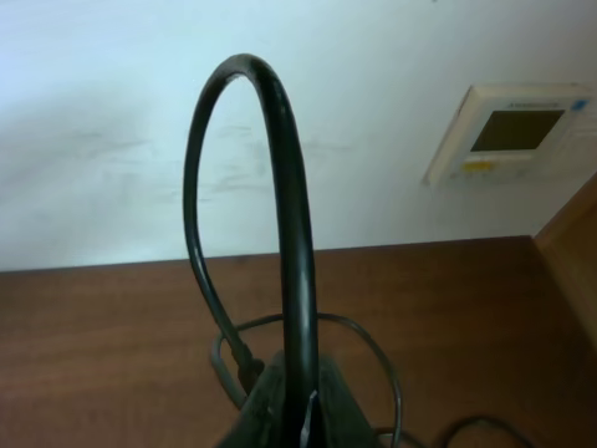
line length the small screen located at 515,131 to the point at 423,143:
3.6 in
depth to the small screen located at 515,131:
15.8 in
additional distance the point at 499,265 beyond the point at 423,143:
6.2 in
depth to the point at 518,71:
14.0 in
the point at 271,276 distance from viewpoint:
20.5 in
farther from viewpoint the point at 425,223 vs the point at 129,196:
The point at 425,223
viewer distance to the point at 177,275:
20.0 in
